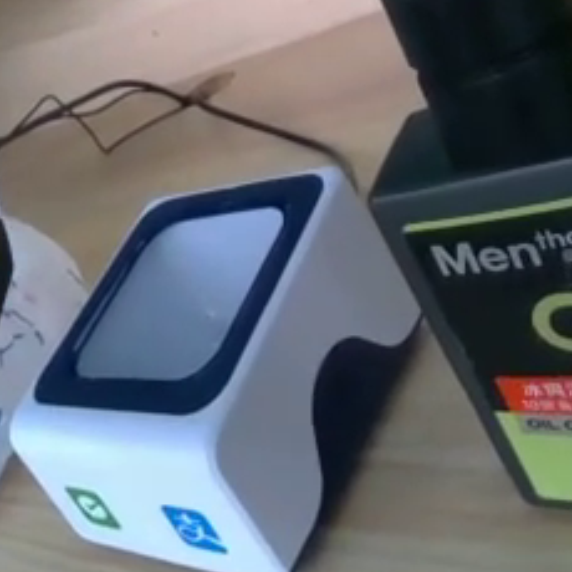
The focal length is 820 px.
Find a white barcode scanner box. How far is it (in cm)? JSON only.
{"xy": [197, 416], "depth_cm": 20.5}
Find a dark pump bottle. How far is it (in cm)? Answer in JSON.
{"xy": [565, 147], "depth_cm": 13.7}
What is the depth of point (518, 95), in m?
0.135
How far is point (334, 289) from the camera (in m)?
0.238
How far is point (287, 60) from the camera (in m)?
0.578
